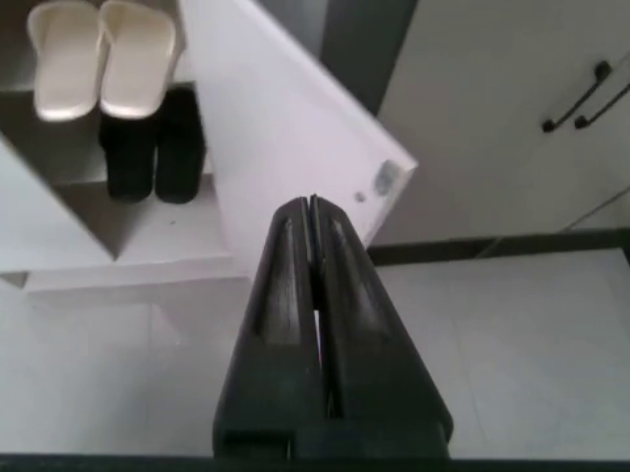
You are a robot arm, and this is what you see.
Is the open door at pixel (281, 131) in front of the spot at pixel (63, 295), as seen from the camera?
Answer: yes
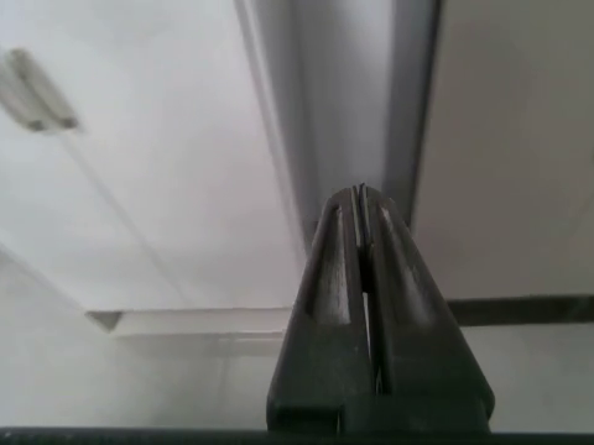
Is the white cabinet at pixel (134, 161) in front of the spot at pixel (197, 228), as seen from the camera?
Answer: yes
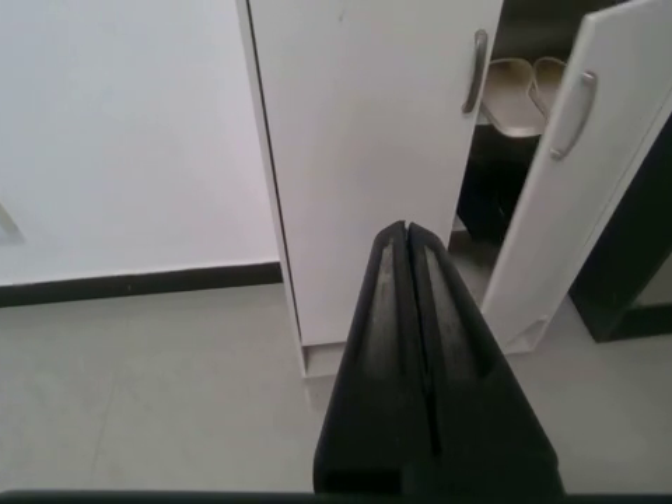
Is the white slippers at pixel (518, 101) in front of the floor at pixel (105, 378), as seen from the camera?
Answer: yes
